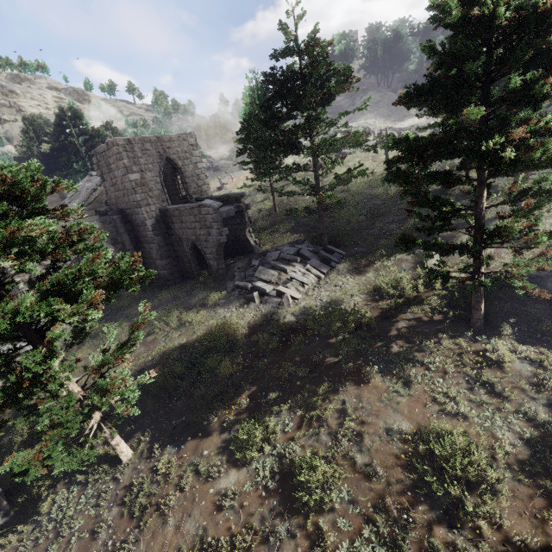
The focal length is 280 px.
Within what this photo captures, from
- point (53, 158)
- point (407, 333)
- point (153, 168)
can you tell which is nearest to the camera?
point (407, 333)

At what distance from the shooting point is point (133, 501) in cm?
760

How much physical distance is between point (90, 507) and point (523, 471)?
36.6ft

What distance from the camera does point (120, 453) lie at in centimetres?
862

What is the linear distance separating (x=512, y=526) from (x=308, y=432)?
4.30m

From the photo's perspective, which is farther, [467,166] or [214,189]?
[214,189]

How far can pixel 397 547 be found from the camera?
529cm

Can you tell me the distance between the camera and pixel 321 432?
24.6 ft

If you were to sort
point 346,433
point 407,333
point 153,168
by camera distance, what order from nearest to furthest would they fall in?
point 346,433 < point 407,333 < point 153,168

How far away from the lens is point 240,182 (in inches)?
1799

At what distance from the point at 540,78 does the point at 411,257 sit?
8.69 metres

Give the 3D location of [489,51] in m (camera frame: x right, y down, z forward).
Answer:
(5.08, -5.35, 6.57)

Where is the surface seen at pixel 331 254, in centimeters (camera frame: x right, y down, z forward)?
(325, -123, 1611)

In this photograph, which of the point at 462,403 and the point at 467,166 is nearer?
the point at 462,403

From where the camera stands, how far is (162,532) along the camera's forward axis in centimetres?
667

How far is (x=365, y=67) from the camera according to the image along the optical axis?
67438 mm

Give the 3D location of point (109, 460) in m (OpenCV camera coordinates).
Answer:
(-5.48, 6.07, 9.10)

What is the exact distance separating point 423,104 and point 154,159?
53.7 feet

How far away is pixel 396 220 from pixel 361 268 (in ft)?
20.3

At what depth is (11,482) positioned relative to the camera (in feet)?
31.8

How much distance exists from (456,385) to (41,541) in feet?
40.3

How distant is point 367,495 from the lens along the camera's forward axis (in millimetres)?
6020

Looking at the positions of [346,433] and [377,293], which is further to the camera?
[377,293]
